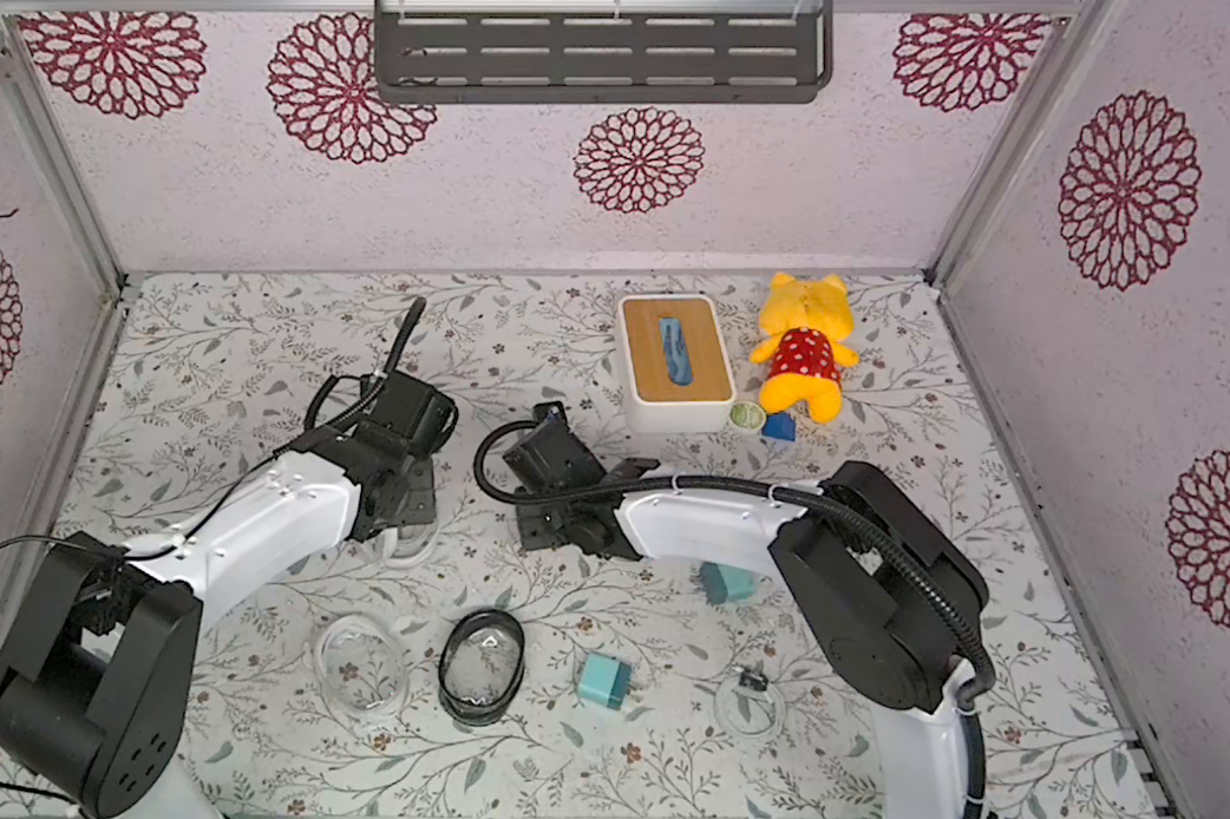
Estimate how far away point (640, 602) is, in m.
0.932
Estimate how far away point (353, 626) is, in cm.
89.6
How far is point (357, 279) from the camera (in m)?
1.243
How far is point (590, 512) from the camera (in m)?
0.728
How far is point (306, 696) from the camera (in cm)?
86.5
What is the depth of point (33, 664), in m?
0.468
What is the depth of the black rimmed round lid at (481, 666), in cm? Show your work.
Edge pixels: (481, 608), (481, 725)
Real span ≈ 11.0 cm
Apparent span = 725 - 608 = 117 px
Focal length ≈ 880 px
Distance from the camera = focal length · real span / apparent span = 880 · 11.0 / 117 = 82.7 cm
